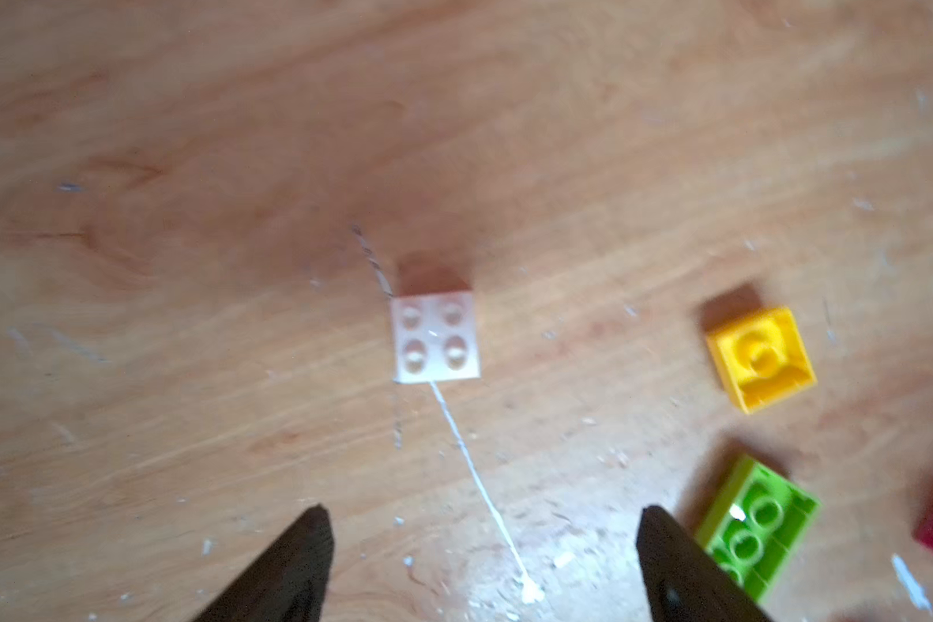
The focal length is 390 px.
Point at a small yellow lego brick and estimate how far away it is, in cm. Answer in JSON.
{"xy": [759, 351], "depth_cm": 16.4}
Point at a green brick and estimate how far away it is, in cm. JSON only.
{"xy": [762, 512], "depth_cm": 16.8}
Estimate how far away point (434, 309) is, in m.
0.150
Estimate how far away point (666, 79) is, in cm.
16.4
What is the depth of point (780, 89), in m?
0.164
